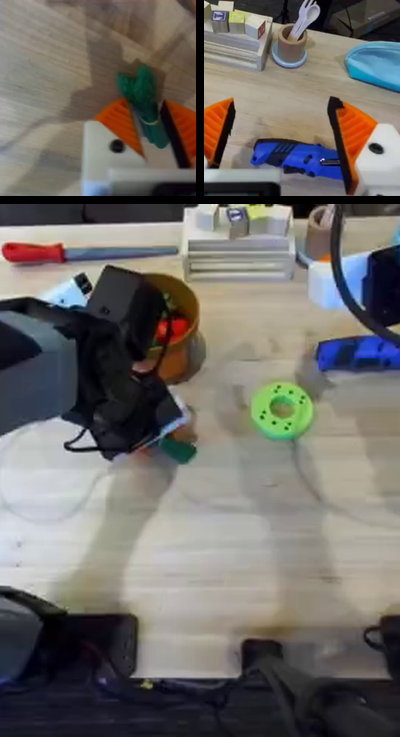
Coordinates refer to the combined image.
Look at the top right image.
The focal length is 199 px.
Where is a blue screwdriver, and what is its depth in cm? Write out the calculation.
Location: (296, 158)
Edge pixels: (296, 172), (300, 142)
Size in the image = √((300 − 296)² + (172 − 142)²) = 30 px
Physical size ≈ 4.7 cm
Depth = focal length × physical size / size in the image = 199 × 4.7 / 30 = 31.2 cm
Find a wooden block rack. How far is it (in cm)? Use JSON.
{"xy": [222, 35], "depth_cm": 39.7}
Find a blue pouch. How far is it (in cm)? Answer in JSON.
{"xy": [399, 62], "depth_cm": 38.9}
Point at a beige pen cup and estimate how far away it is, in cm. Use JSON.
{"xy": [291, 46], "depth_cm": 38.6}
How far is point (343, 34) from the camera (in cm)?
166.0
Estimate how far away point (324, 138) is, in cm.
37.2
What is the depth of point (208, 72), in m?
0.415
